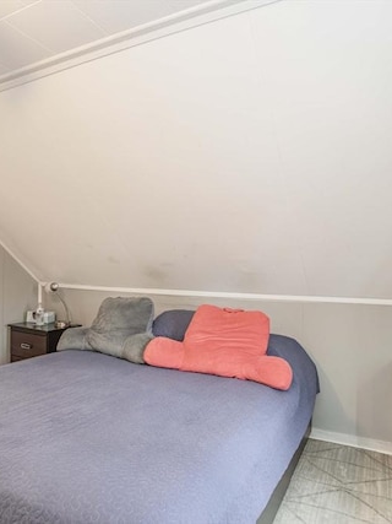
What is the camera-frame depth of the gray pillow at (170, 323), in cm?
281.2
